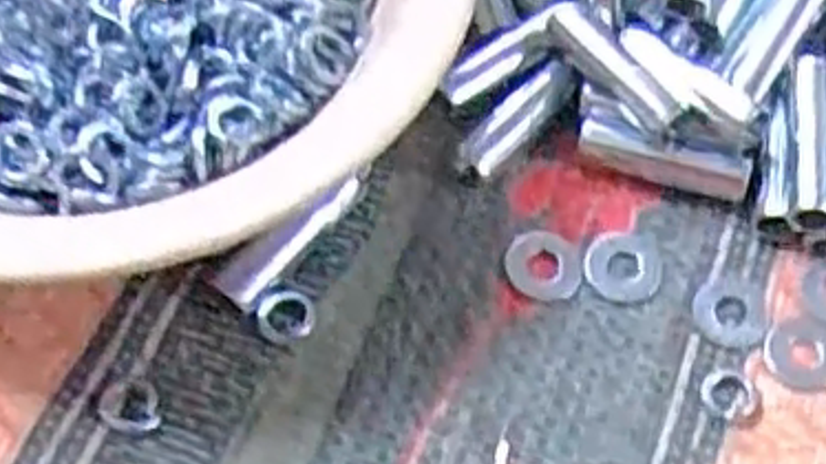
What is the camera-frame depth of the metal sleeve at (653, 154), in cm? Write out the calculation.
Edges: (579, 137), (749, 184)
Physical size across the line of sight: about 4.3 cm
Apparent size = sqrt((749 - 579)^2 + (184 - 137)^2) = 176 px
Focal length: about 1260 px
Distance from the camera = focal length * physical size / apparent size = 1260 * 4.3 / 176 = 30.8 cm
